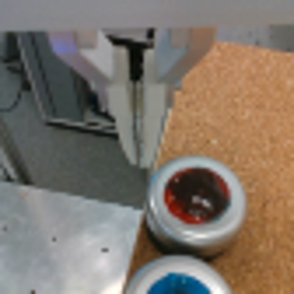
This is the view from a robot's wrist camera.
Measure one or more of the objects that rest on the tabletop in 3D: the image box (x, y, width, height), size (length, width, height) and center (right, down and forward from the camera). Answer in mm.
round silver tin: [147, 158, 98, 98]; [66, 64, 39]; [32, 44, 258] mm

